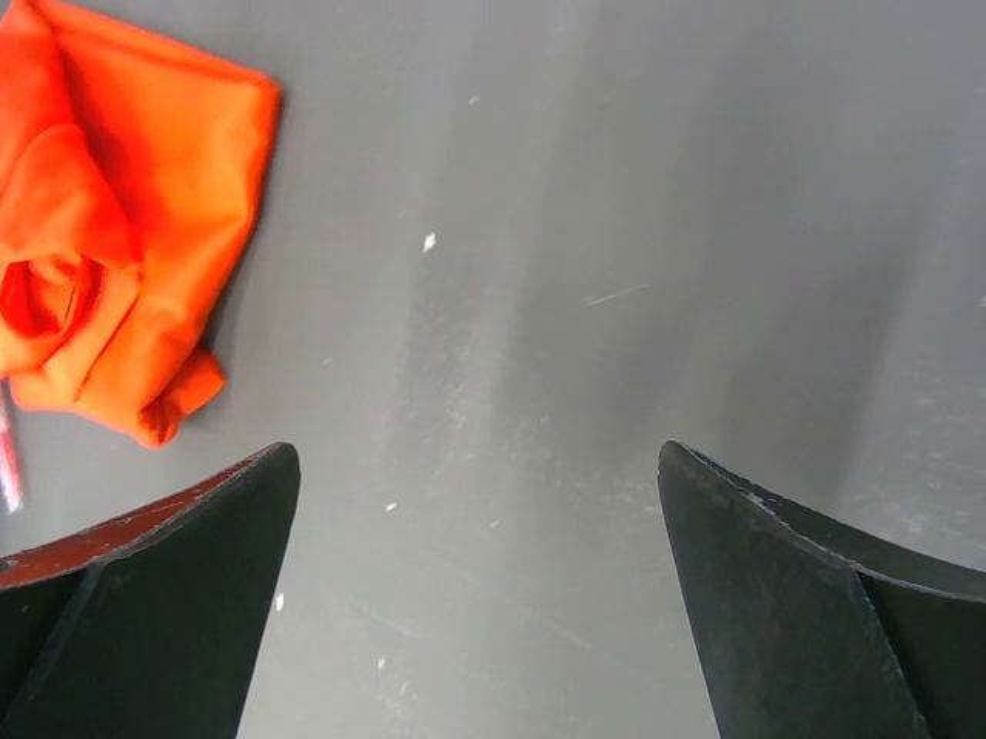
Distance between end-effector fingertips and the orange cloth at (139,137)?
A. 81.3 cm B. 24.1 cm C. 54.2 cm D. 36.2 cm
B. 24.1 cm
